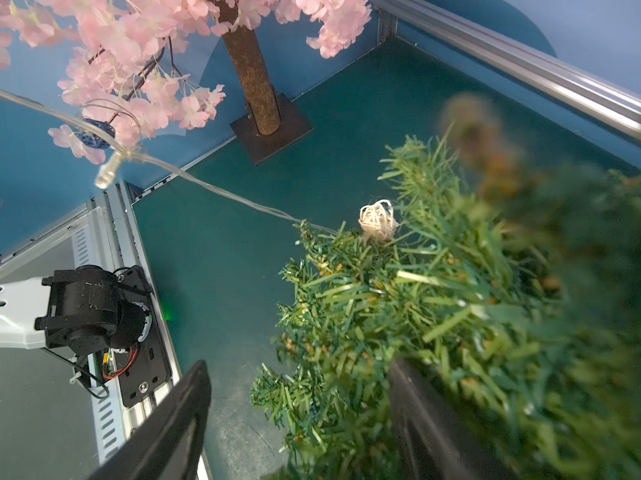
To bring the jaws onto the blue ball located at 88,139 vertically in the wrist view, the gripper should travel 2.8 cm up.
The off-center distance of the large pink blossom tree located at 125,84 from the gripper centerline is 20.9 cm left.
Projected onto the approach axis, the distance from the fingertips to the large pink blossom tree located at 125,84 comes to 30.6 cm.
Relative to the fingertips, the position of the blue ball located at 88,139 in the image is higher.
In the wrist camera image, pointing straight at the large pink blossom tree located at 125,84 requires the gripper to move up.
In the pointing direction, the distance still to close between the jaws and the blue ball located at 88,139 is 28.8 cm.
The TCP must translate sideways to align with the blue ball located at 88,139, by 26.3 cm left.
